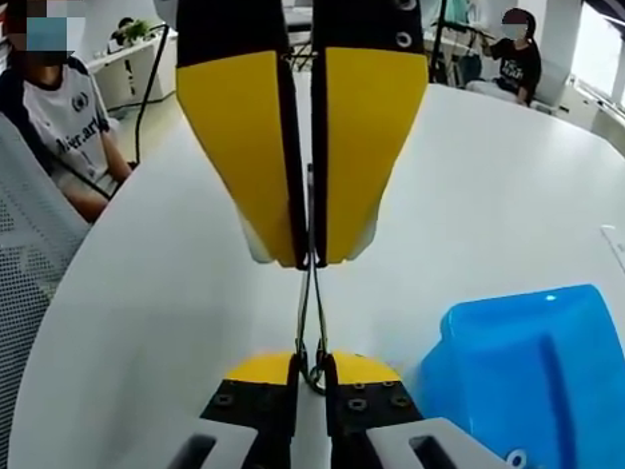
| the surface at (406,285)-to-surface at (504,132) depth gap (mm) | 189 |
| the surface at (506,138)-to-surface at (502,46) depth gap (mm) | 920 |
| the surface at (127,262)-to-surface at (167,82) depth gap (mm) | 2428 |
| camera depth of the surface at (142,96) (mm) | 2588 |
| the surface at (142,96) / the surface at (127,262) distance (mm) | 3448 |
